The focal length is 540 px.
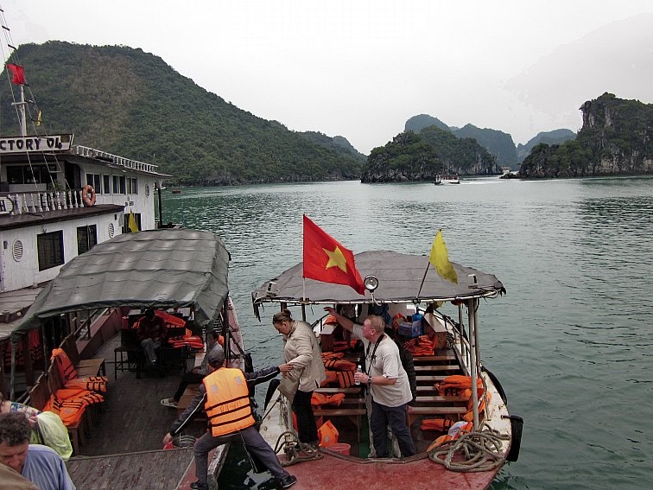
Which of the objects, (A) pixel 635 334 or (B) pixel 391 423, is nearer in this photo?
(B) pixel 391 423

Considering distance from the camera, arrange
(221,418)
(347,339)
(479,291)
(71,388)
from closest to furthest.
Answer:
1. (221,418)
2. (479,291)
3. (71,388)
4. (347,339)

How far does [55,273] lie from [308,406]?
9.48 metres

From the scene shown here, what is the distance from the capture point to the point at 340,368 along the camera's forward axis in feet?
31.1

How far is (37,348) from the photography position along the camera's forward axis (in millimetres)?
11329

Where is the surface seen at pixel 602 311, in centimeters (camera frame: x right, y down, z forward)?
(1044, 252, 2034)

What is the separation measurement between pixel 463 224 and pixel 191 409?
167 ft

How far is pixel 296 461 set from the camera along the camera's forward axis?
6.89m

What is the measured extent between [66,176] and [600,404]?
59.8 ft

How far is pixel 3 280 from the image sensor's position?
12.0 meters

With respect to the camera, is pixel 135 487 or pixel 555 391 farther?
pixel 555 391

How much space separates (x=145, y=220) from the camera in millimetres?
26841

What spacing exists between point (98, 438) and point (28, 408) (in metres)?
3.72

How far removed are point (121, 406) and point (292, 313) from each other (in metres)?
11.9

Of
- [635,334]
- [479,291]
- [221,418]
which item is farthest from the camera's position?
[635,334]

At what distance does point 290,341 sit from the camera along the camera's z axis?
6890 millimetres

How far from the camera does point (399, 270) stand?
29.1 feet

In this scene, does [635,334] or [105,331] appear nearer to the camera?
[105,331]

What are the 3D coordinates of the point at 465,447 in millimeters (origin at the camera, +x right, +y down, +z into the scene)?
(1790, 2593, 6910)

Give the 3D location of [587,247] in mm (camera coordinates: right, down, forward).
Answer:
(17115, 172, 35233)

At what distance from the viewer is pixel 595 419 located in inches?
467

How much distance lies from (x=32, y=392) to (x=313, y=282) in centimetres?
432

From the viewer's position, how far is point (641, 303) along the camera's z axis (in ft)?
69.6
